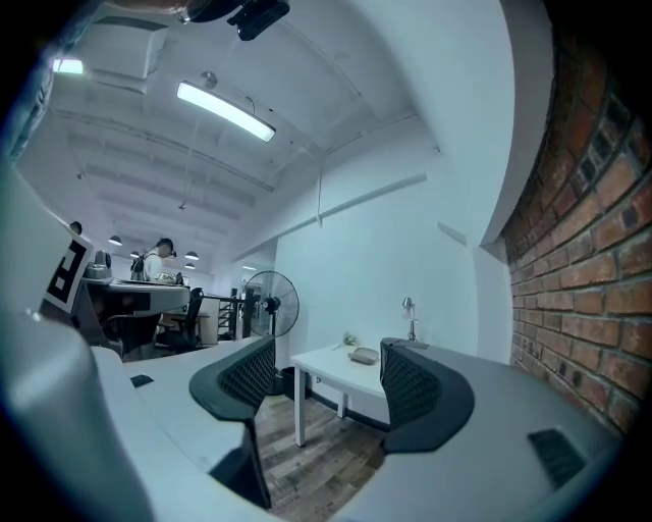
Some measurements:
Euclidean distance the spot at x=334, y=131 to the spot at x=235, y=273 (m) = 4.30
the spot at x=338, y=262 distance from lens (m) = 1.51
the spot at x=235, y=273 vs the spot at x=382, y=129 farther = spot at x=235, y=273
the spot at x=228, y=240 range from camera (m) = 5.09
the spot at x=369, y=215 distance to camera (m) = 1.38
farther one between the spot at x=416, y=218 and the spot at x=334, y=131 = spot at x=334, y=131
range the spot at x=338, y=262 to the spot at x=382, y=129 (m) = 1.59
